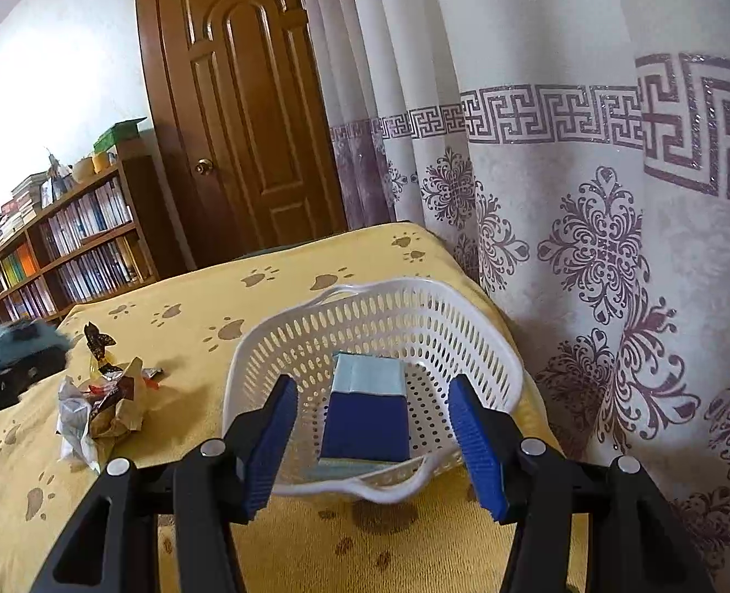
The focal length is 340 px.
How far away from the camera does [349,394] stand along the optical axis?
0.752 ft

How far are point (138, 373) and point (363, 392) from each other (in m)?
0.227

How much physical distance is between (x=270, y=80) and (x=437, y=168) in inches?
41.19

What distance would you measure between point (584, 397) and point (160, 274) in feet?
4.761

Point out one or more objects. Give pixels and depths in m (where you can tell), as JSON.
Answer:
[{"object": "worktop", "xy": [275, 289], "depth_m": 0.473}, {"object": "bookshelf", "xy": [71, 245]}]

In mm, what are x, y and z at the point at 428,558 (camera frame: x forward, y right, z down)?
(142, 34, 143)

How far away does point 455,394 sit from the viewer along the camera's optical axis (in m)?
0.110

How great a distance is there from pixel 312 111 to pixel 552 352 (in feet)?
4.181

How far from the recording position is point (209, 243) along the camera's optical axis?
1.441 metres

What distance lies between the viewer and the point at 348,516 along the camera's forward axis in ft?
0.582

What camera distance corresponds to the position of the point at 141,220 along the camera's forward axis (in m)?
1.129

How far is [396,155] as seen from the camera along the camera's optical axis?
69.0 cm

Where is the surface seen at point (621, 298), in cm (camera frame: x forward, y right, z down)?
(24.1, 23.1, 0.2)

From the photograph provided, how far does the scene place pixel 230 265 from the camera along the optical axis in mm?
589

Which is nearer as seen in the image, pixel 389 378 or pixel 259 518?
pixel 259 518

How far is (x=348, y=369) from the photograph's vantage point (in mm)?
251

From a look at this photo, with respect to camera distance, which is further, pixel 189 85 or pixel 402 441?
pixel 189 85
